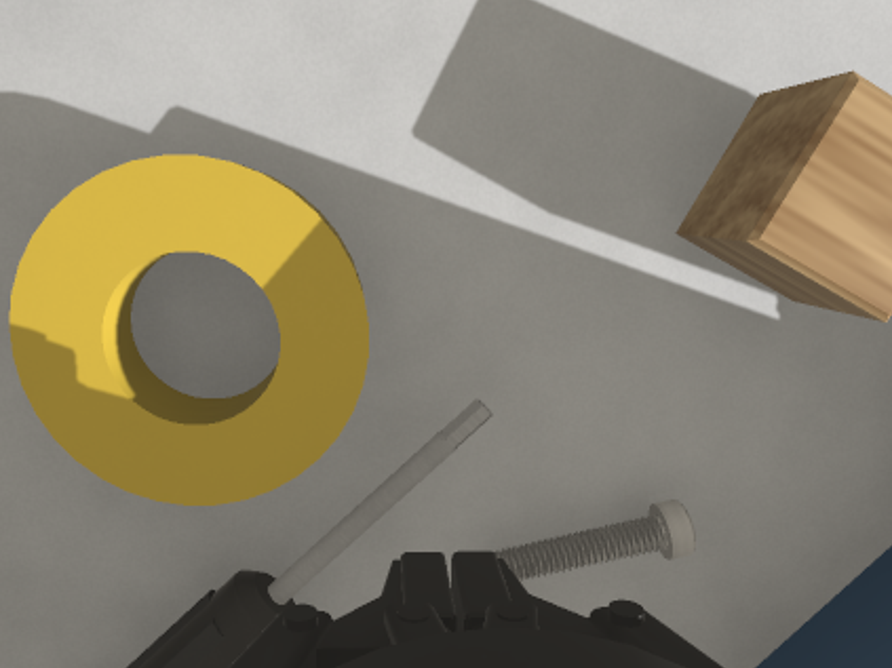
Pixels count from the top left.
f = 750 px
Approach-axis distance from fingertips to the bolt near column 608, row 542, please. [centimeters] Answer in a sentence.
For the fingertips to be even with the bolt near column 608, row 542, the arm must advance 4 cm.
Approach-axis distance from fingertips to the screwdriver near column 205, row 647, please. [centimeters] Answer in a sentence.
For the fingertips to be even with the screwdriver near column 205, row 647, the arm must advance 2 cm.
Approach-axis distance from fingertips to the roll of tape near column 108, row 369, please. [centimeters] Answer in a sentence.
For the fingertips to be even with the roll of tape near column 108, row 369, the arm must advance 2 cm.
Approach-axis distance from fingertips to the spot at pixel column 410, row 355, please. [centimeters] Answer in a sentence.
For the fingertips to be even with the spot at pixel column 410, row 355, the arm must advance 4 cm.
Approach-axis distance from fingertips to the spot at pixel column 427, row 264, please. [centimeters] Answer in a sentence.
For the fingertips to be even with the spot at pixel column 427, row 264, the arm must advance 4 cm.
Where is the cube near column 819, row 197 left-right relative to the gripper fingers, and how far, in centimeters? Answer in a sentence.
For the fingers to line up with the cube near column 819, row 197, the hand should shift 6 cm to the right.
